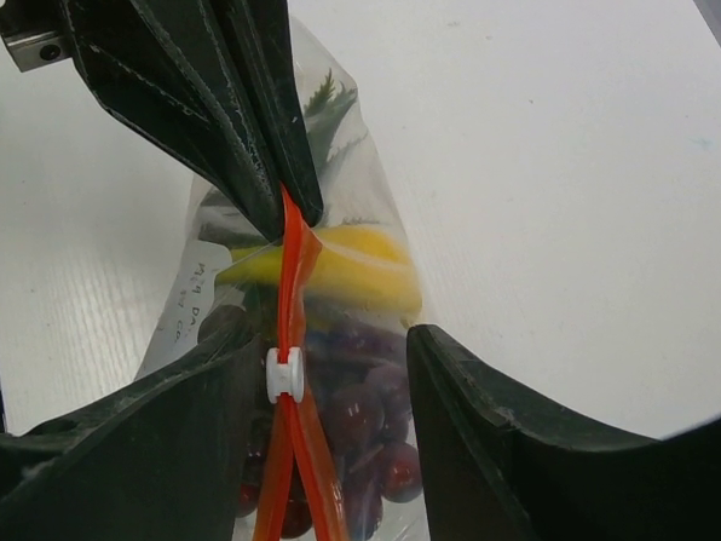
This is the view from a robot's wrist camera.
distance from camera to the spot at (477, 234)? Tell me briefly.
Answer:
The camera depth at the spot at (477, 234) is 43.4 cm.
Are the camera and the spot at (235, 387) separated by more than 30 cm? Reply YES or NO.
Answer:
NO
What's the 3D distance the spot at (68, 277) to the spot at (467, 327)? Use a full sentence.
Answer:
The spot at (68, 277) and the spot at (467, 327) are 30.3 cm apart.
